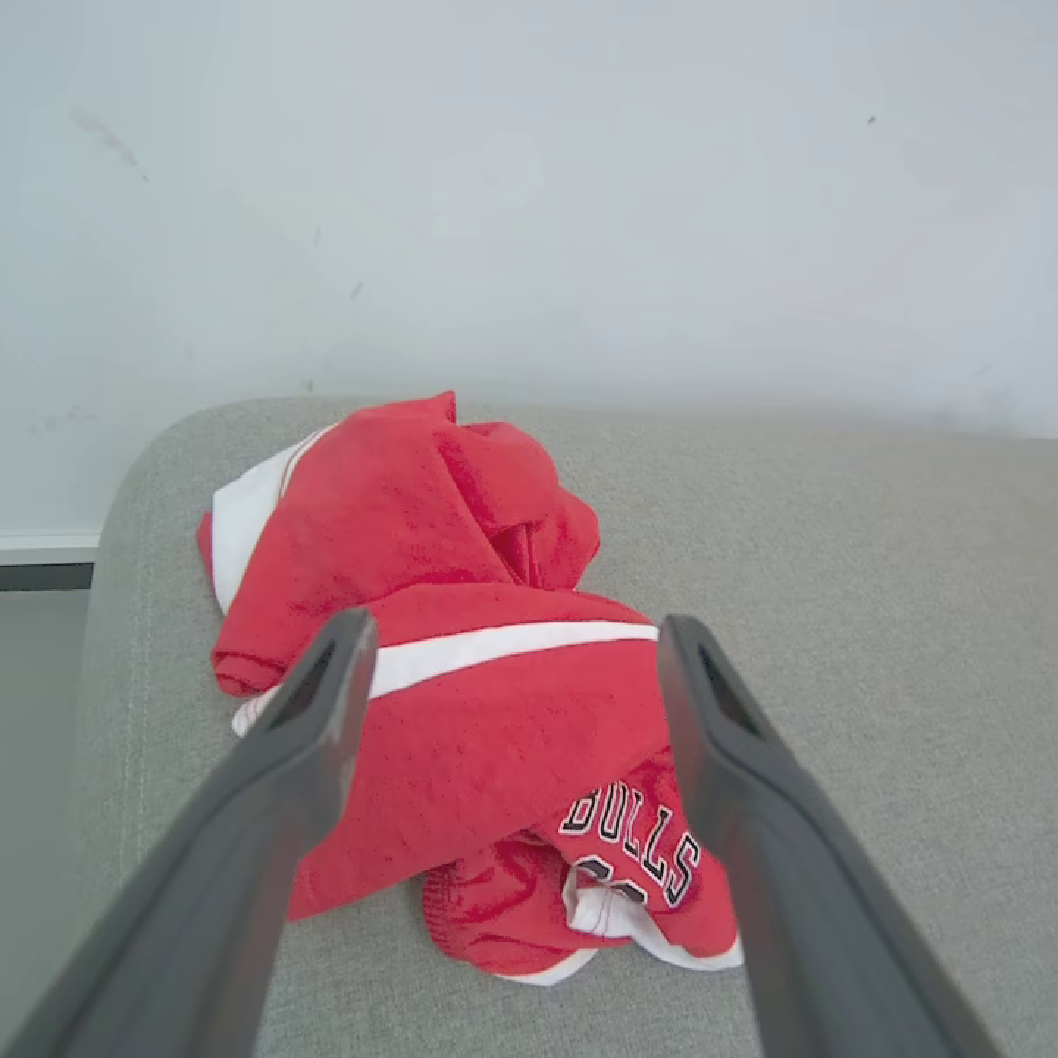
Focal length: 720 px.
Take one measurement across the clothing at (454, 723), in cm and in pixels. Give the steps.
Actual span ≈ 21.4 cm
Endpoints: (365, 409), (529, 984)
Apparent span = √((529 - 365)² + (984 - 409)²) = 598 px
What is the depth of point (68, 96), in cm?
40.1
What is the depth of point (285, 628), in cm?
26.2
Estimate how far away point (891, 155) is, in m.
0.529
